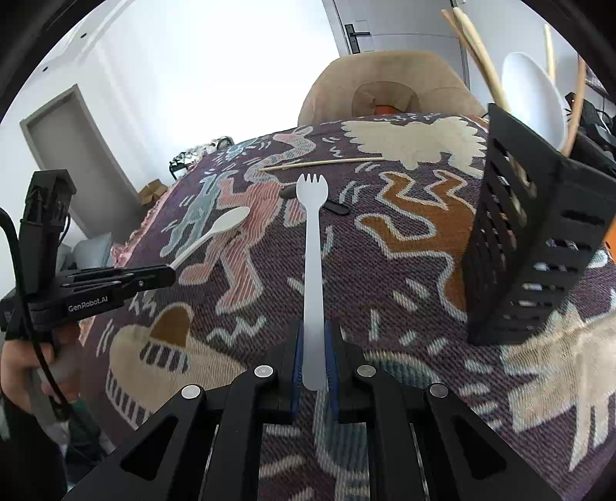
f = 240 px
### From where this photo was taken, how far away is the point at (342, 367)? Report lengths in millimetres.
The depth is 82 millimetres.

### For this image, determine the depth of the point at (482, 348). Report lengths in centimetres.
Its depth is about 11.3 centimetres.

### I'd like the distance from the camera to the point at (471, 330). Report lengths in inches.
Maybe 4.6 inches.

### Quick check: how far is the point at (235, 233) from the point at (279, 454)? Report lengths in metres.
Close to 0.219 metres.

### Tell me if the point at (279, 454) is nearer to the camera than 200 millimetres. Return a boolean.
True

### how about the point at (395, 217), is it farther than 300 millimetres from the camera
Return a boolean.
False

